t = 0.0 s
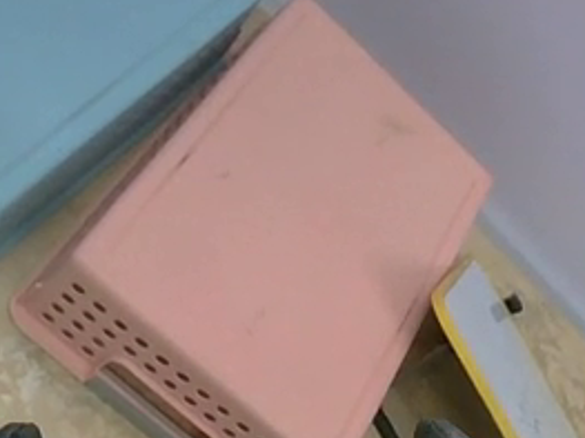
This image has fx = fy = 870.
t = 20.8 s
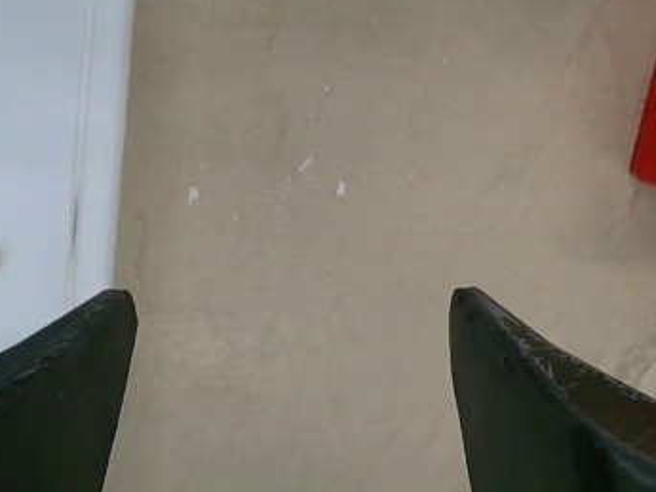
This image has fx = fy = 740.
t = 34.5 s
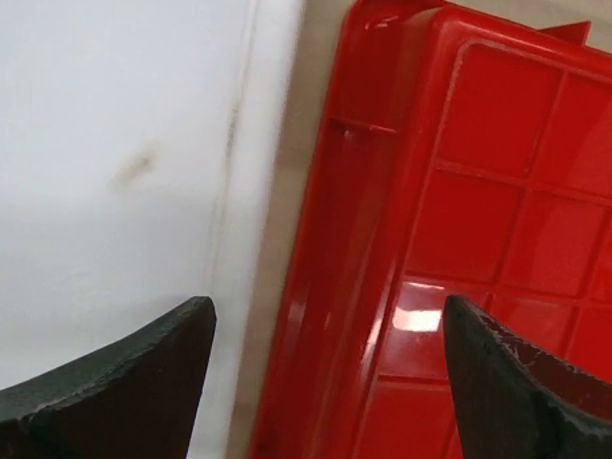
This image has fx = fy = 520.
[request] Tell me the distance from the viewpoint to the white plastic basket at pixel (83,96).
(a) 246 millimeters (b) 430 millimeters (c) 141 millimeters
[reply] (c) 141 millimeters
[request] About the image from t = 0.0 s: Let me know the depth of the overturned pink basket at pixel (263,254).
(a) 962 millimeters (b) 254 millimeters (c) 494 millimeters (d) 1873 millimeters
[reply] (c) 494 millimeters
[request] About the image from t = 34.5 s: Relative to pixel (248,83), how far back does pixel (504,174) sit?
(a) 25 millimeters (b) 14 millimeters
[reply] (a) 25 millimeters
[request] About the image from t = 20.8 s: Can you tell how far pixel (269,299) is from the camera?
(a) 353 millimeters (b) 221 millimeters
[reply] (a) 353 millimeters
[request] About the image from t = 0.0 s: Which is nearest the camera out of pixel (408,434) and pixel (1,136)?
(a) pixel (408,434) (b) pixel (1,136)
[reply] (b) pixel (1,136)
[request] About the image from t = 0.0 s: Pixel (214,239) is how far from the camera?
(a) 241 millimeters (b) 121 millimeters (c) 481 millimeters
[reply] (c) 481 millimeters
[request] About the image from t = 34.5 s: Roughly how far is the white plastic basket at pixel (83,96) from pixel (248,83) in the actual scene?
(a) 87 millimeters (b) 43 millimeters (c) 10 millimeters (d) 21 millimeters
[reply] (b) 43 millimeters
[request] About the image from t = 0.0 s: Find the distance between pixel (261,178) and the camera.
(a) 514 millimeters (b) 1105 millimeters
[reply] (a) 514 millimeters
